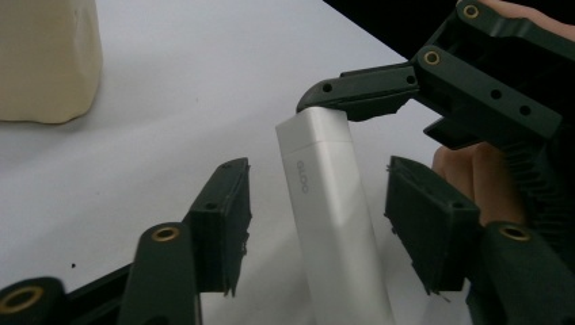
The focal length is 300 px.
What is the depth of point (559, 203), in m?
0.080
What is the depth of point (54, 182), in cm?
16.5
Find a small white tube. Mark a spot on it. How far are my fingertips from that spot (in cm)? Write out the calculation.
Where the fingertips would meet: at (312, 182), depth ~ 11.4 cm
Small white tube: at (347, 291), depth ~ 7.3 cm
Ahead = object depth - fingertip depth = 7.3 - 11.4 = -4.1 cm
Right of the fingertips ~ 0.5 cm
Down from the fingertips ~ 2.5 cm
Distance = sqrt(ahead**2 + right**2 + down**2) = sqrt((-4.1)**2 + 0.5**2 + 2.5**2) = 4.8 cm
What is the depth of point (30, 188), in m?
0.159
